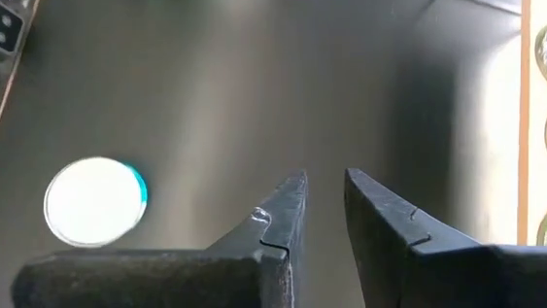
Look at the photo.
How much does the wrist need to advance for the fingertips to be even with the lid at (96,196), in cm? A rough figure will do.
17 centimetres ahead.

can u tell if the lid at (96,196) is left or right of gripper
Hmm, left.

